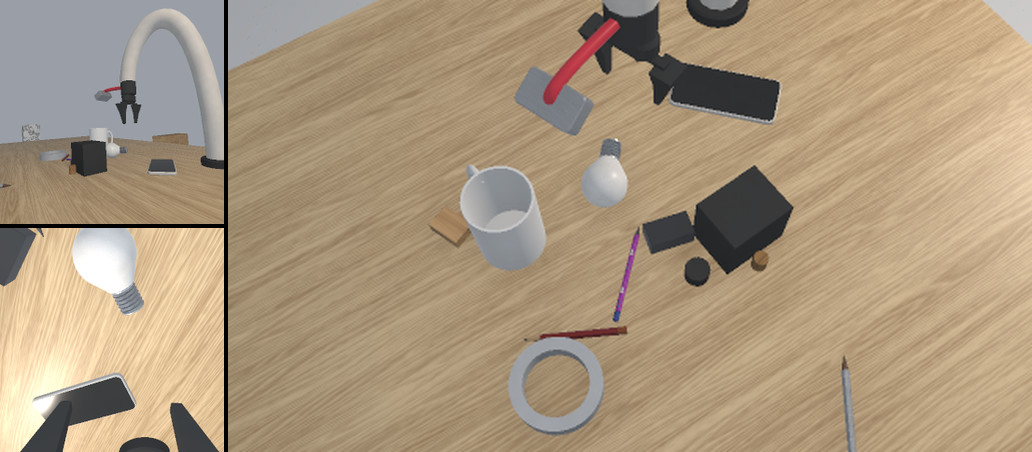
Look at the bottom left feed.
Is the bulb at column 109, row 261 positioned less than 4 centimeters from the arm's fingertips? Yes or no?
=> No
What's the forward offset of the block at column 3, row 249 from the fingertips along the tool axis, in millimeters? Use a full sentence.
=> The axial distance from the jaws to the block at column 3, row 249 is 101 millimeters.
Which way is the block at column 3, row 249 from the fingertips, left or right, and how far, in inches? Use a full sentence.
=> Centering the tool tip on the block at column 3, row 249 calls for a sideways translation of 4.3 inches left.
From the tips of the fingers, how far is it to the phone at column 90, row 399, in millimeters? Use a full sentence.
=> The separation between the fingertips and the phone at column 90, row 399 measures 177 millimeters.
